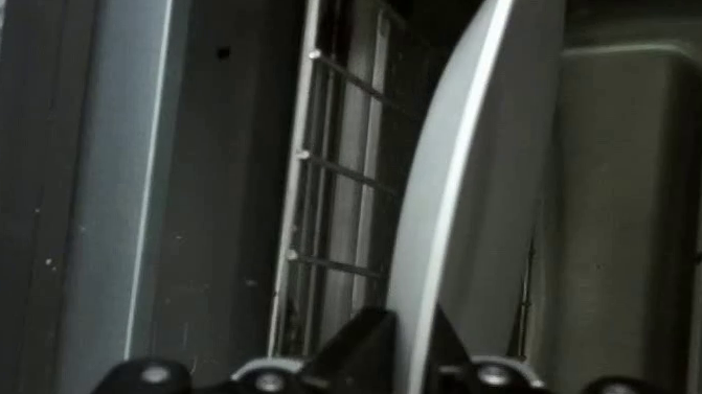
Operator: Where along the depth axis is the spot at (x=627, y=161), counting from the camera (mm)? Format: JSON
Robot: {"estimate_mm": 355}
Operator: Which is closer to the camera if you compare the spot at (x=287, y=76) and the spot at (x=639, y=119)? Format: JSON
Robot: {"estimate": "spot at (x=287, y=76)"}
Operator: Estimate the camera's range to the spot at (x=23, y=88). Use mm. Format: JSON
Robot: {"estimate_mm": 174}
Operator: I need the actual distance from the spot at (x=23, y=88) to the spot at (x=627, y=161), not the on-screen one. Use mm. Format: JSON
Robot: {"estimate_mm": 266}
